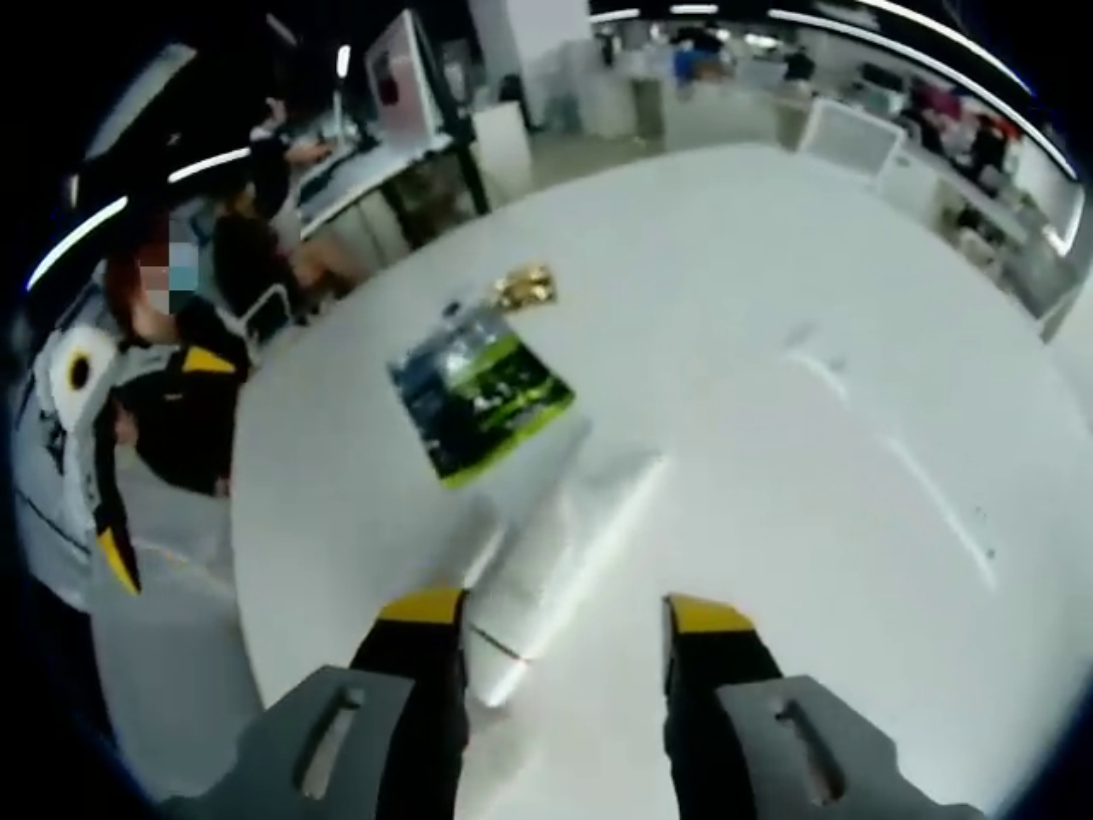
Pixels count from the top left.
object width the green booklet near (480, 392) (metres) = 0.11
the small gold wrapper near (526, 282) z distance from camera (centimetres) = 35
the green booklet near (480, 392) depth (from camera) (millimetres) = 283
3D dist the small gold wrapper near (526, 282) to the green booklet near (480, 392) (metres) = 0.14
